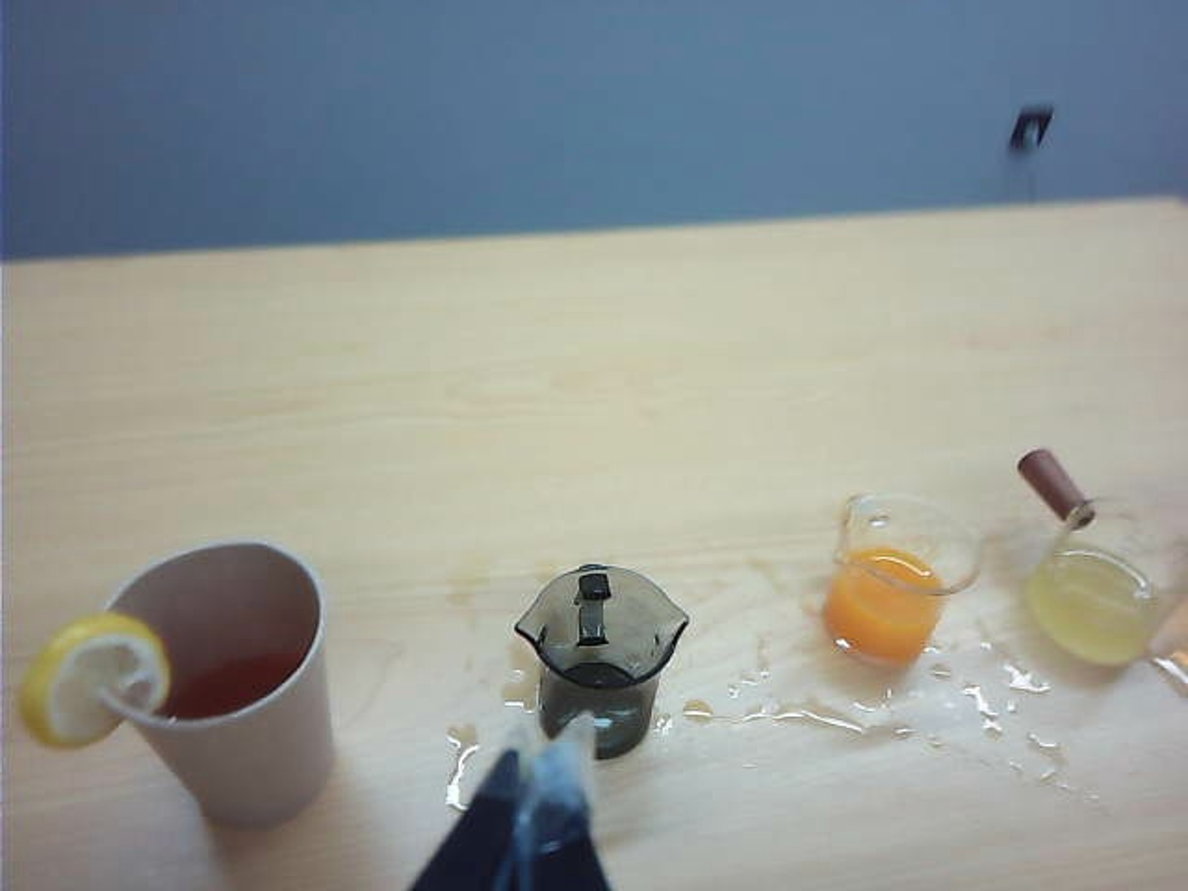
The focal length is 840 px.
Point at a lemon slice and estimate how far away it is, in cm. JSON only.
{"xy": [91, 678], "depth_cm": 26.0}
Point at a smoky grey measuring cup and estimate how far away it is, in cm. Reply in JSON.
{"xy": [598, 654], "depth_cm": 36.1}
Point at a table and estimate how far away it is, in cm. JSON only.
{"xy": [559, 411], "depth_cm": 52.4}
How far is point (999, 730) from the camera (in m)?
0.380
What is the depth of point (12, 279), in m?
0.585
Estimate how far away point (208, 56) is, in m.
1.052
